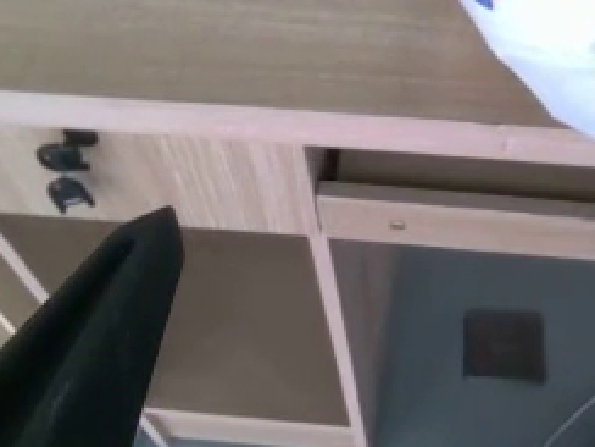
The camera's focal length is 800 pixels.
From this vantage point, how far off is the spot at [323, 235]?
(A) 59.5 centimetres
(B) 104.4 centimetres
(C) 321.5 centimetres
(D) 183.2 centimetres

A

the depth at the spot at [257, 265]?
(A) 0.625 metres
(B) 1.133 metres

B

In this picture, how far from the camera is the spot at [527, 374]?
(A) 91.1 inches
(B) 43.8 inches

B

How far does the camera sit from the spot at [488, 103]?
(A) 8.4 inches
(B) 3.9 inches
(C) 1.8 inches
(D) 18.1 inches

D

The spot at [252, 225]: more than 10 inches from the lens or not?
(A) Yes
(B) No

A

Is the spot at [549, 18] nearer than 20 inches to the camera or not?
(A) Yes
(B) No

A

